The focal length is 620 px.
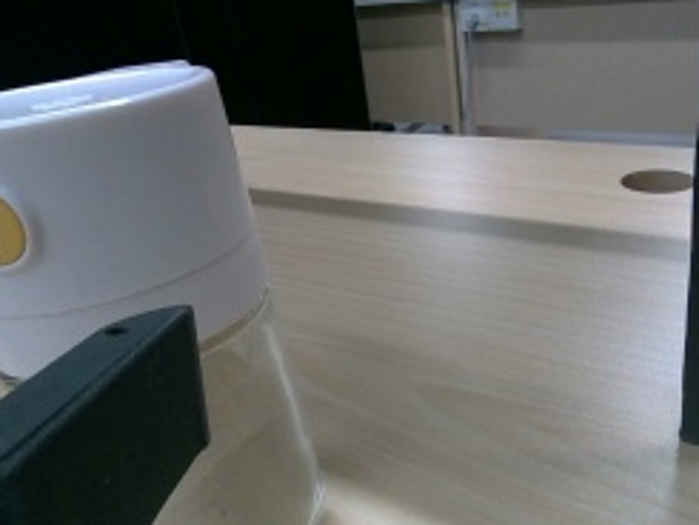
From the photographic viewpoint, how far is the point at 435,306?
0.337 m

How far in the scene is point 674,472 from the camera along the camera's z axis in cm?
20.2

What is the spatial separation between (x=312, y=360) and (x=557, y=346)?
4.68 inches

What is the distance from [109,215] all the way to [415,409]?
15.5 centimetres

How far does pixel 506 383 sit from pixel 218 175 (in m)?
0.161

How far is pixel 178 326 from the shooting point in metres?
0.091

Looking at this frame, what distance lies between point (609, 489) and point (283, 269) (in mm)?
257

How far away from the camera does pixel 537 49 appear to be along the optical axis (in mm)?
1546

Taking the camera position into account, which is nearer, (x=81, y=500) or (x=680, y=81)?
(x=81, y=500)

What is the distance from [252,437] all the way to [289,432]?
17 millimetres

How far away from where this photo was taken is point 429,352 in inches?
11.70

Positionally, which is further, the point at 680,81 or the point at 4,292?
the point at 680,81

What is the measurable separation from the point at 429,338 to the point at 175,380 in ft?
0.750

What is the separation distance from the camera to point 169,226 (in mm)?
158

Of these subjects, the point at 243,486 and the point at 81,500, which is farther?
the point at 243,486

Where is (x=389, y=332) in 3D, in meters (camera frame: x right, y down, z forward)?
(0.022, 0.036, 0.322)

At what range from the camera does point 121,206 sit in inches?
5.95

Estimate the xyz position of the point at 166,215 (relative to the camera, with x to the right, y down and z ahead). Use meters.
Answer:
(-0.043, -0.011, 0.157)

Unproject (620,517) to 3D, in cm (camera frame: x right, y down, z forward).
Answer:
(8.9, 8.4, 19.1)

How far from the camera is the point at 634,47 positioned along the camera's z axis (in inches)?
56.89

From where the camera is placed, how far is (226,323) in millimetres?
174

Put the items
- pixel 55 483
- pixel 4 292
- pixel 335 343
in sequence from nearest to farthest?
pixel 55 483 < pixel 4 292 < pixel 335 343

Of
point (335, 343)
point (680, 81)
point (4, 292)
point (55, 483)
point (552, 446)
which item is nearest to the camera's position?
point (55, 483)
